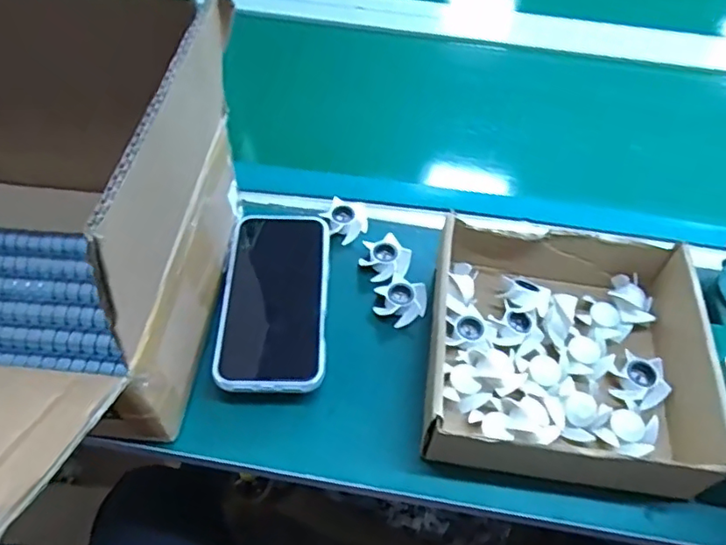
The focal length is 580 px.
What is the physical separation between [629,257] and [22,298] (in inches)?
19.55

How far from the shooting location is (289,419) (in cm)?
45.9

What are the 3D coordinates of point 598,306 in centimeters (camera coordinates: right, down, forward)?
(20.0, 2.9, 49.6)

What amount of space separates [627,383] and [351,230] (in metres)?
0.266

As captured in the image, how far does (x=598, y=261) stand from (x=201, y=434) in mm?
355

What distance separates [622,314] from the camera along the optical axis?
1.595 feet

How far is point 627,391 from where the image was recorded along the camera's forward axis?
45.2 cm

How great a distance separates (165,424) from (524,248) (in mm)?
321

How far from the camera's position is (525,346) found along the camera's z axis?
1.544ft

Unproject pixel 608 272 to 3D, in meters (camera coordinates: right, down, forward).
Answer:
(0.212, 0.000, 0.504)

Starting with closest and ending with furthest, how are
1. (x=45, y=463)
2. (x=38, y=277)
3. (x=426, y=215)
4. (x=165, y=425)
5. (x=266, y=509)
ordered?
(x=45, y=463) → (x=165, y=425) → (x=38, y=277) → (x=426, y=215) → (x=266, y=509)

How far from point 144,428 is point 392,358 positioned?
19.9 centimetres

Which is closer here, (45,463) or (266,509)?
(45,463)

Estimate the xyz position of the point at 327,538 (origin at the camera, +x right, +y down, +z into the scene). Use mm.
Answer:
(-64, 476, 1043)

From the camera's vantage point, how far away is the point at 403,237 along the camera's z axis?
0.560 meters

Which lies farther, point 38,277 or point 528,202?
point 528,202

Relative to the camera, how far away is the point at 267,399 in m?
0.458

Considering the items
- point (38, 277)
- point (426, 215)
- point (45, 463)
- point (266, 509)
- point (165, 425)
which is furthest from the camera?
point (266, 509)

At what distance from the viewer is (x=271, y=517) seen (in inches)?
39.89

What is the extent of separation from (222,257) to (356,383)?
15.6 cm

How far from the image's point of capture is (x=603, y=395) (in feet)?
1.499

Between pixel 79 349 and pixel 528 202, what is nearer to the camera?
pixel 79 349

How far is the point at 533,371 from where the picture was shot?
1.495 feet
